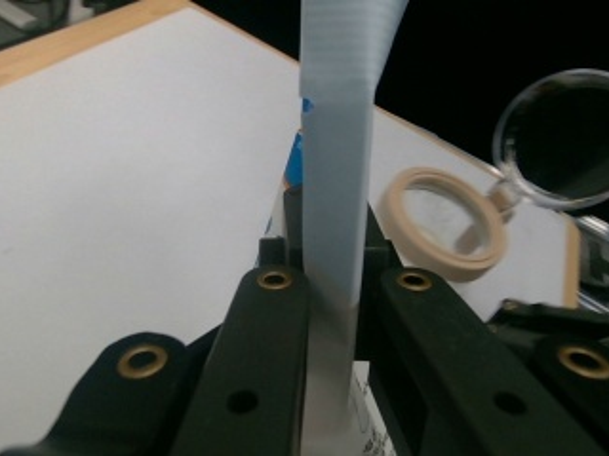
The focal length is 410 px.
In this picture, how far from the camera is point (343, 204)? No need to be exact. Spell it out.
seven centimetres
In this picture, how far from the camera is point (88, 299)? No need to be exact. Spell it out.
twenty-five centimetres
In this picture, how far from the camera is point (606, 380)? No need to be exact. Spell it out.
six centimetres
In this picture, how far from the camera is point (113, 247)? No need to be exact. Spell it out.
twenty-eight centimetres
In this picture, how far from the camera is point (37, 200)? No need to be exact. Spell it out.
twenty-eight centimetres
In this picture, how far from the camera is point (421, 208)? No need to be exact. Spell it out.
twenty-seven centimetres
